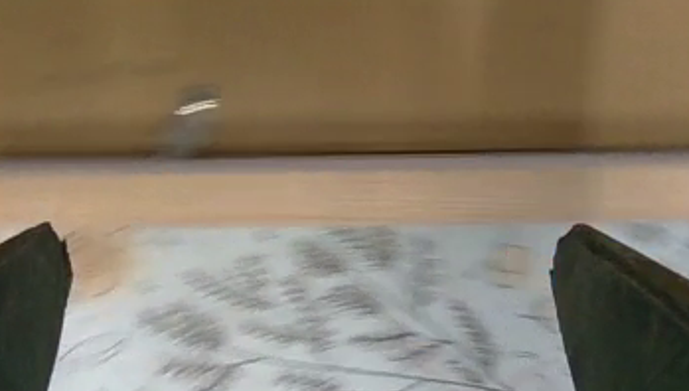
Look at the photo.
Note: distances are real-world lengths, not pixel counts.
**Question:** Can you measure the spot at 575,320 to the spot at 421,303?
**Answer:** 4.2 in

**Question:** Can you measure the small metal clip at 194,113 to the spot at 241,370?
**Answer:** 3.1 in

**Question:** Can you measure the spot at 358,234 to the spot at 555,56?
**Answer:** 2.8 in

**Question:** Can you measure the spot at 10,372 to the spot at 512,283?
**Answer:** 6.1 in

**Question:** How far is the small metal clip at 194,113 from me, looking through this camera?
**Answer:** 8.7 in

